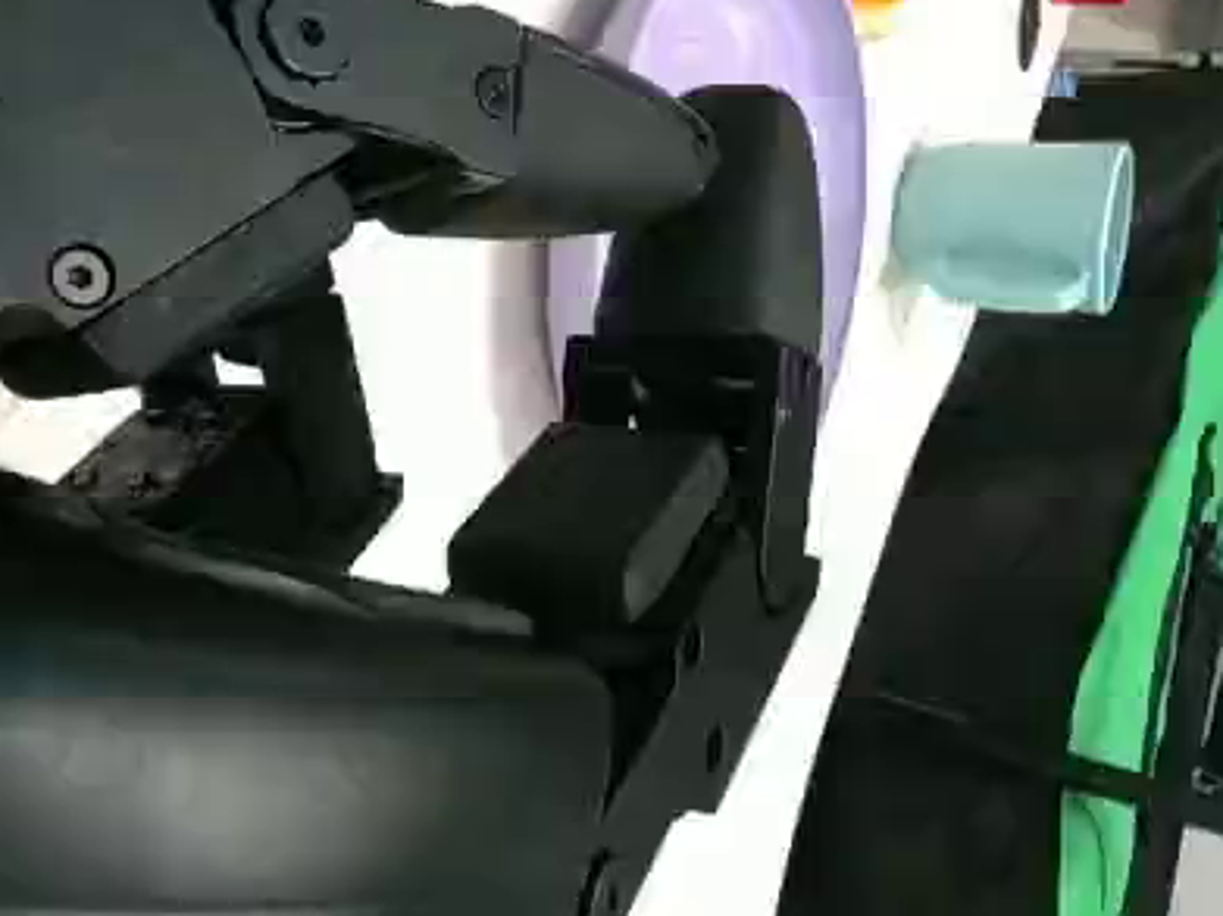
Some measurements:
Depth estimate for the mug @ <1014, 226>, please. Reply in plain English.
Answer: The distance between the lens and the mug @ <1014, 226> is 53.8cm.
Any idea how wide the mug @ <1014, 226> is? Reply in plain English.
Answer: The real-world width of the mug @ <1014, 226> is close to 7.7cm.
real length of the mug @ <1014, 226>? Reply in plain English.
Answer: Based on the photo, the length of the mug @ <1014, 226> is estimated at 11.1cm.
